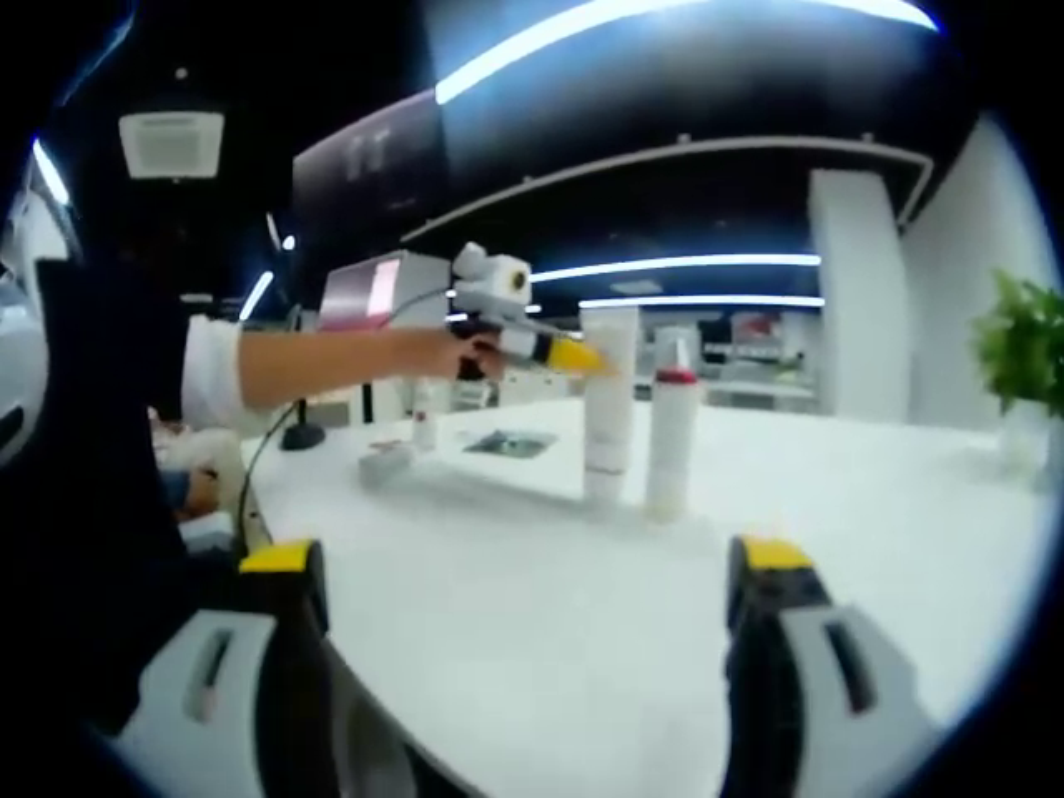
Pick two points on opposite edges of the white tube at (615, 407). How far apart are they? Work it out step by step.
True size ≈ 4.4 cm
Edges: (586, 408), (632, 407)
Size in pixels = sqrt((632 - 586)^2 + (408 - 407)^2) = 46 px
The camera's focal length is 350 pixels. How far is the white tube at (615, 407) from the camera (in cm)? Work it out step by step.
Depth = focal length * true size / size in pixels = 350 * 4.4 / 46 = 33.5 cm
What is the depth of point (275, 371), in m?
0.28
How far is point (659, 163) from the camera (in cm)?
255.5
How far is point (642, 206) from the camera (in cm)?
342.0
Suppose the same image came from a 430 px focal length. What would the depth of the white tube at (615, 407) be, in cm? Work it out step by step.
Depth = focal length * true size / size in pixels = 430 * 4.4 / 46 = 41.1 cm
